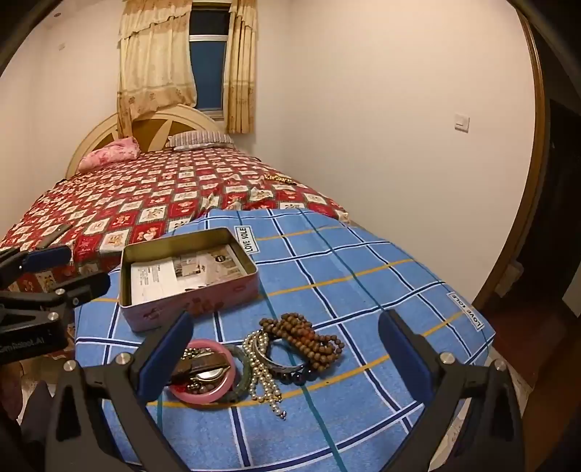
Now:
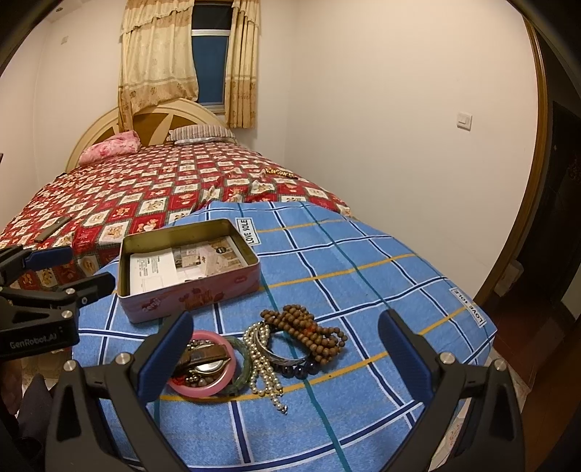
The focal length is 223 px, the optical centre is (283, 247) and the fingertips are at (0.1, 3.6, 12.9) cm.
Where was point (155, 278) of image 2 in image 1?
[156, 287]
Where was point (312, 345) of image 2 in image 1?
[310, 353]
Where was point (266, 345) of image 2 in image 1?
[265, 353]
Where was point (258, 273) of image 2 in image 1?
[257, 282]
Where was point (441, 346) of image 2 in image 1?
[440, 348]
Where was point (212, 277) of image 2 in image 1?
[212, 287]
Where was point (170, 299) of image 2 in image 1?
[171, 308]
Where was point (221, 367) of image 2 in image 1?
[221, 374]
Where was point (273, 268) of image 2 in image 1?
[272, 276]
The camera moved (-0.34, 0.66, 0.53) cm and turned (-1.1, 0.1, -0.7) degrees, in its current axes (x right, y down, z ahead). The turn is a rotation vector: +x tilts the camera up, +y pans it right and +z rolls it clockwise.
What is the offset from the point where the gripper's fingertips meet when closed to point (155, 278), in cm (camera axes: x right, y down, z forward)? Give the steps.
Match in image 1: (156, 287)
Lens distortion: too large to triangulate
Depth ≈ 30.1 cm
Right of the camera ≈ -19.6 cm
Down from the camera ≈ 4.7 cm
Offset = (right, down, depth) - fingertips = (-19.6, 4.7, 30.1) - (0.1, 3.6, 12.9) = (-19.7, 1.1, 17.2) cm
Between the fingers? no
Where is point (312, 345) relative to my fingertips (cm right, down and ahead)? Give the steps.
Match in image 1: (310, 353)
Lens distortion: small
Corrected for the turn = (310, 353) rotated by (1.1, -0.1, 0.7) degrees = (308, 348)
Shift in x = 308 - 312 = -4 px, too small to triangulate
Depth ≈ 21.0 cm
Right of the camera ≈ 3.0 cm
Down from the camera ≈ 10.0 cm
Offset = (right, down, depth) - fingertips = (3.0, 10.0, 21.0) - (0.1, 3.6, 12.9) = (2.9, 6.4, 8.1) cm
Between the fingers? no
